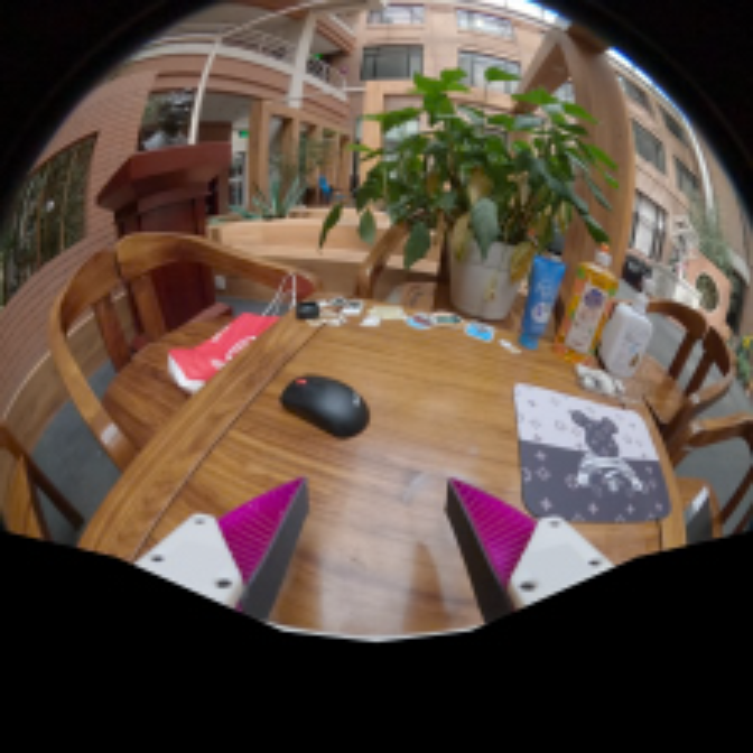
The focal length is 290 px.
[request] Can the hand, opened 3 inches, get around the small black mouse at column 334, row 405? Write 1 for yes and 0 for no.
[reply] 1
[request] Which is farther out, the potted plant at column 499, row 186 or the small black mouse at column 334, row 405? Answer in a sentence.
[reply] Looking at the potted plant at column 499, row 186 and the small black mouse at column 334, row 405, the one further back is the potted plant.
